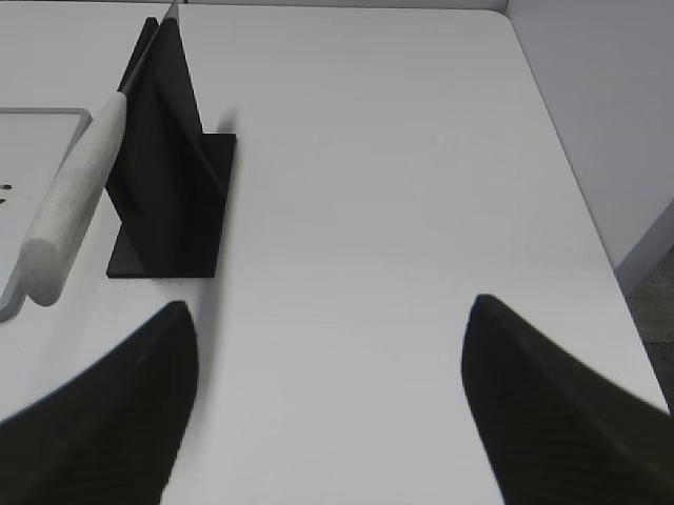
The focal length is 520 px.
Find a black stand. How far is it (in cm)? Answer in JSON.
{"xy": [166, 186], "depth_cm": 35.5}
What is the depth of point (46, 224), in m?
0.22
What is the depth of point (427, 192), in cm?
43.8
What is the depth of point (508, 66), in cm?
55.1
